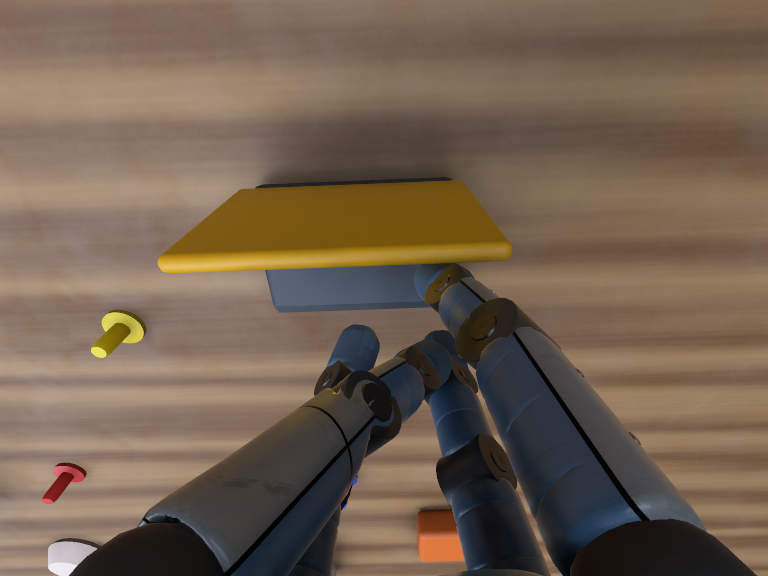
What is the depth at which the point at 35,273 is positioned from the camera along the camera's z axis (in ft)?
0.661

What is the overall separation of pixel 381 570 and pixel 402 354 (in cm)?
42.2

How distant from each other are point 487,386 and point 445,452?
55 mm

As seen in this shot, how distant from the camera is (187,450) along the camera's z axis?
287 millimetres

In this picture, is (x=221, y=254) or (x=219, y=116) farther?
(x=219, y=116)

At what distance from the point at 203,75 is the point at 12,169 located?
110 millimetres

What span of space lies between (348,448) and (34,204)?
219 millimetres

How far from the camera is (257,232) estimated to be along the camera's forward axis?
0.360ft

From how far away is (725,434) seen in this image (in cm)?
28.2

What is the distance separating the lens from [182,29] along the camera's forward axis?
0.144 meters

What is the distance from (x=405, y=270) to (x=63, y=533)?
1.491 feet

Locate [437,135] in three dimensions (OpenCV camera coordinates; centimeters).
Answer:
(2.5, -7.1, 16.5)

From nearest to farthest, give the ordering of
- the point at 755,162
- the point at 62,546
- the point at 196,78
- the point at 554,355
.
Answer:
1. the point at 554,355
2. the point at 196,78
3. the point at 755,162
4. the point at 62,546

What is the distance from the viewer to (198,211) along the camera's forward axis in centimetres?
18.3

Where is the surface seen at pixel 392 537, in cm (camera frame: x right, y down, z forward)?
(0.9, 25.8, 36.6)

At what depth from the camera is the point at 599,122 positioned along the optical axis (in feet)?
0.535

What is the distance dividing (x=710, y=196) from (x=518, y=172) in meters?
0.102

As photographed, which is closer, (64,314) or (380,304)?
(380,304)

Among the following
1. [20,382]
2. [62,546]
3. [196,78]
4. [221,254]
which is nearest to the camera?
[221,254]

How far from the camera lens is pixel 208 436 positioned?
0.278 meters

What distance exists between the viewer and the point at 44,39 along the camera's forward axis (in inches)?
5.71

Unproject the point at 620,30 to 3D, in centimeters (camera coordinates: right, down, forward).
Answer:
(9.7, -10.6, 14.5)

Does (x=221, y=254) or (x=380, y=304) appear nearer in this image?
(x=221, y=254)
